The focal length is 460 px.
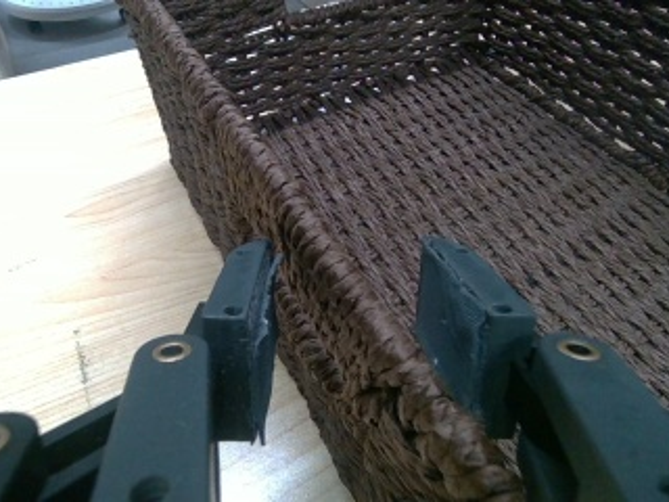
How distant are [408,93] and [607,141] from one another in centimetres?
12.7

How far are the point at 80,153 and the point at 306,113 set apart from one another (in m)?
0.153

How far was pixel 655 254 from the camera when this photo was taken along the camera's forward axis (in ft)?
0.783

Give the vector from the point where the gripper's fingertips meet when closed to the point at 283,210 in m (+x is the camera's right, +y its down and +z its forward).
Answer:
(-0.012, -0.016, -0.017)

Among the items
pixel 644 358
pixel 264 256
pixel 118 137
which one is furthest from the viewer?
pixel 118 137

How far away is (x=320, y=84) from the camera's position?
0.302 meters

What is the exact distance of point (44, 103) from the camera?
32.5 cm

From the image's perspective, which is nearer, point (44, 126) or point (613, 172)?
point (613, 172)

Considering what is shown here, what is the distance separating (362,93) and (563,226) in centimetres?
15.7

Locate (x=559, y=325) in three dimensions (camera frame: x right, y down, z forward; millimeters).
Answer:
(101, 33, 211)

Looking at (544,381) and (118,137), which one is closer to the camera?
(544,381)

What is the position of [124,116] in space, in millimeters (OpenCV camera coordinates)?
(-153, -98, 319)

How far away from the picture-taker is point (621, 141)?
0.957 ft

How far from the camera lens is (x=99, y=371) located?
0.635ft

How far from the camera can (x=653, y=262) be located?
0.234 metres

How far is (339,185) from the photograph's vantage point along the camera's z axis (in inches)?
10.21

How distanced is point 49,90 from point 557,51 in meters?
0.371

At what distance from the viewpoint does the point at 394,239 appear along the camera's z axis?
23.6 cm

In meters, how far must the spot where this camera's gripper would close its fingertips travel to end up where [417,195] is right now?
0.154

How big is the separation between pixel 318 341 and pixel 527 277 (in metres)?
0.150

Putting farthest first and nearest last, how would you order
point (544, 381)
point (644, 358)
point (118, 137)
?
point (118, 137) > point (644, 358) > point (544, 381)

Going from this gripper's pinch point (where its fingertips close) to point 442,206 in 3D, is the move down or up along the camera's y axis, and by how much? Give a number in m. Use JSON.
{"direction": "up", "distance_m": 0.032}

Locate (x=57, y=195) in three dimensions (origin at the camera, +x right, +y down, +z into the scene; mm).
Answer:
(-168, -34, 263)

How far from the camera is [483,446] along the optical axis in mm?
63

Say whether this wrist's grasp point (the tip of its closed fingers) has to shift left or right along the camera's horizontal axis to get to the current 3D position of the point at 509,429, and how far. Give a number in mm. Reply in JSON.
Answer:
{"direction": "right", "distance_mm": 29}

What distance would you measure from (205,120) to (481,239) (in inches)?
6.14

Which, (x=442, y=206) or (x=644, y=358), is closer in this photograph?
(x=644, y=358)
